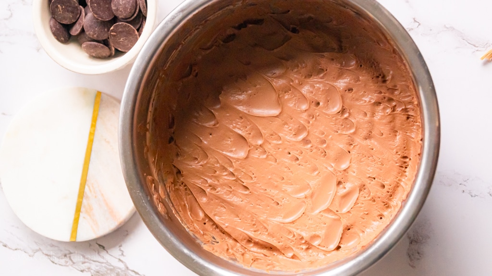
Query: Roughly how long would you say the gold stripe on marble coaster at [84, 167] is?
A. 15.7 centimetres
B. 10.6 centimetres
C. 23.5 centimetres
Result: B.
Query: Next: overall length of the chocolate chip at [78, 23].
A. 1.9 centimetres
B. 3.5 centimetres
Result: A.
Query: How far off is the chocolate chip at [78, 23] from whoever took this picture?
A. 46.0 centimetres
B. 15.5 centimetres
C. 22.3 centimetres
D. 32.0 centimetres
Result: D.
